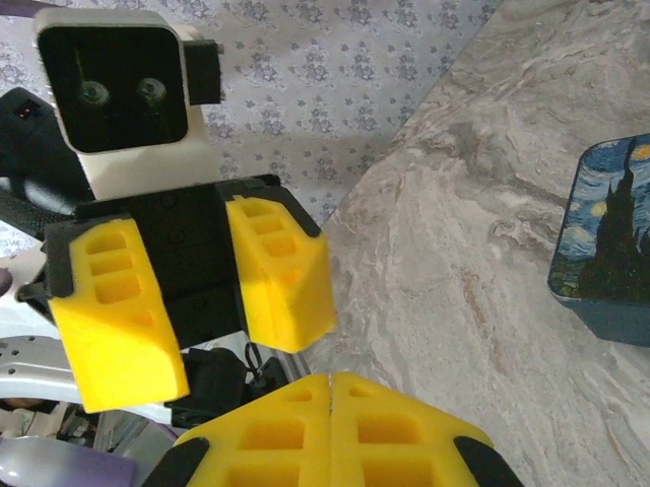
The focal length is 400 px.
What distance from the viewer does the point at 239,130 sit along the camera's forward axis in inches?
25.08

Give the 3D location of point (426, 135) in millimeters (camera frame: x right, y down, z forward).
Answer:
(150, -164, 601)

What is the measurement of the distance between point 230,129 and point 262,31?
0.503 feet

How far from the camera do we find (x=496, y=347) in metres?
0.35

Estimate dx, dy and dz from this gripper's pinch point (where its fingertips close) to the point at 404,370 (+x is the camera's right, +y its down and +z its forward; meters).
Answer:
(0.079, 0.096, 0.313)

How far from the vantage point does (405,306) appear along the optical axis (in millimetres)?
451

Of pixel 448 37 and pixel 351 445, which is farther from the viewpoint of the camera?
pixel 448 37

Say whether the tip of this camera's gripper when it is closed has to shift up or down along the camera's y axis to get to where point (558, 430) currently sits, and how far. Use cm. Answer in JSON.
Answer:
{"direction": "down", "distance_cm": 9.9}

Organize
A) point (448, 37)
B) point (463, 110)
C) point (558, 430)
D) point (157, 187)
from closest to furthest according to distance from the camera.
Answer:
point (157, 187), point (558, 430), point (463, 110), point (448, 37)

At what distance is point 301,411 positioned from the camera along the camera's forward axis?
7.3 centimetres

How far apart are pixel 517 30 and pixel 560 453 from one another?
0.56 meters

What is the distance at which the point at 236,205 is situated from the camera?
4.95 inches

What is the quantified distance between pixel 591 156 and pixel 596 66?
0.707 ft

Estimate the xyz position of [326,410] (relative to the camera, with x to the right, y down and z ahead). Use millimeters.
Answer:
(0, 31, 73)

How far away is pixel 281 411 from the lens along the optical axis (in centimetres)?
7.3

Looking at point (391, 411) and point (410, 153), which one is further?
point (410, 153)

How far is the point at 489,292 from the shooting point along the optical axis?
0.38 metres

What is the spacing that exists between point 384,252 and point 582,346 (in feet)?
0.88

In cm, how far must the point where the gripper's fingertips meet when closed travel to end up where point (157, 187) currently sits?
9.3

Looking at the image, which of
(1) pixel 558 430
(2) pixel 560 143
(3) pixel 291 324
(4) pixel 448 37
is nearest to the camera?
(3) pixel 291 324

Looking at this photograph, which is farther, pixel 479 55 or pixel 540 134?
pixel 479 55

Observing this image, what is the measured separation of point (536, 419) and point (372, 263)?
280 millimetres

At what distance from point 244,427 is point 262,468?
0.01 meters

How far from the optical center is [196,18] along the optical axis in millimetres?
559

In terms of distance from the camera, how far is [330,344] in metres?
0.51

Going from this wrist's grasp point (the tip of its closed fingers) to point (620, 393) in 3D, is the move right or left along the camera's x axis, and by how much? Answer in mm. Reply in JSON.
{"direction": "right", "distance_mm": 198}

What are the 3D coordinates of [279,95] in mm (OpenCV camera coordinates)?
(-76, -238, 638)
